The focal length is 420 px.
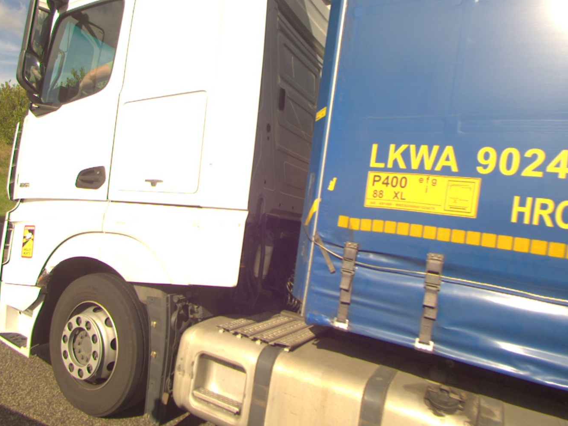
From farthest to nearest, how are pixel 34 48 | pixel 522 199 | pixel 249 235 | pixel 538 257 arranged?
pixel 34 48 > pixel 249 235 > pixel 522 199 > pixel 538 257

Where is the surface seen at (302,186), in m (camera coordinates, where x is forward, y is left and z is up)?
(3.58, -0.15, 0.21)

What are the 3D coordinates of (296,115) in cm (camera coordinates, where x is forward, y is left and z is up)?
(338, -9, 74)

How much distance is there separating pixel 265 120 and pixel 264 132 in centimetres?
8

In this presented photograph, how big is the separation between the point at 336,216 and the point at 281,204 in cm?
117

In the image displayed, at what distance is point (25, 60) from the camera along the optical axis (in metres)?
2.84

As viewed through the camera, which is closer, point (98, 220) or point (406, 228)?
point (406, 228)

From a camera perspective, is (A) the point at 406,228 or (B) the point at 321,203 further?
(B) the point at 321,203

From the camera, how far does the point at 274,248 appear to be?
282 centimetres

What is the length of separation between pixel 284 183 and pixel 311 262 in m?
1.17

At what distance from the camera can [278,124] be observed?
3037mm

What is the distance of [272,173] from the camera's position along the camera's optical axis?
2983 mm

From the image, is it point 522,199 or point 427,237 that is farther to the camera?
point 427,237

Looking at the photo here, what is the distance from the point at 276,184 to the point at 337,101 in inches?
44.6

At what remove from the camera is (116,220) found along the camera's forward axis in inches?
107

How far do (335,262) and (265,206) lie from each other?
97 cm

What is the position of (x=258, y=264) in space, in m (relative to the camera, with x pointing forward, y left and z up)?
(2.54, 0.16, -0.30)

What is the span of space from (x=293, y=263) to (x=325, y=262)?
2073 millimetres

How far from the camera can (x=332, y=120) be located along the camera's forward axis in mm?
2153

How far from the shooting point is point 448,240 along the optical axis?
222cm

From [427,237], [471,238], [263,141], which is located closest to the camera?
[471,238]

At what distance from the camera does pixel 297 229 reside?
402 centimetres

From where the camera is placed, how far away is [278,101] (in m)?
3.05
